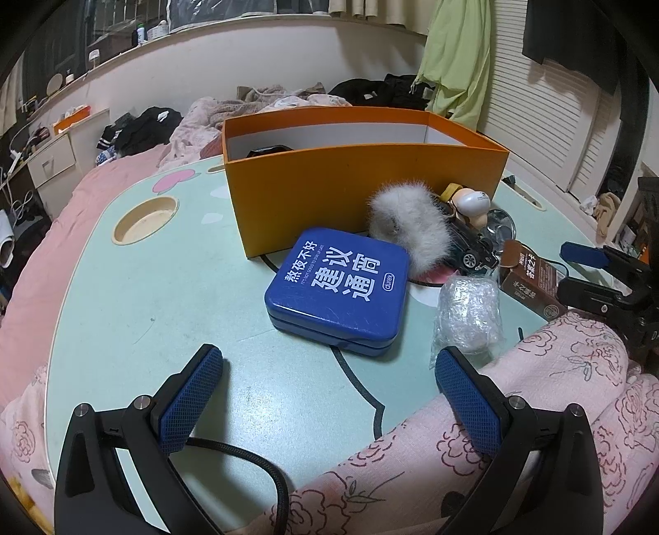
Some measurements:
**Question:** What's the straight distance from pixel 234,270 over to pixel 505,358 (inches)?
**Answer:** roughly 6.6 in

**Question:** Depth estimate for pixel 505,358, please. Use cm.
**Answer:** Roughly 10.1 cm from the viewpoint.

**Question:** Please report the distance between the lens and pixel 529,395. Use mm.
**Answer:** Somewhere near 73 mm.

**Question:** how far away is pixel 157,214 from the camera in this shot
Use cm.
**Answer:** Its depth is about 21.7 cm.

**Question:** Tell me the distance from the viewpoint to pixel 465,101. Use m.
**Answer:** Close to 0.756 m.

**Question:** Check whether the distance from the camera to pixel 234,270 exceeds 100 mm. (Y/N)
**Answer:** Y

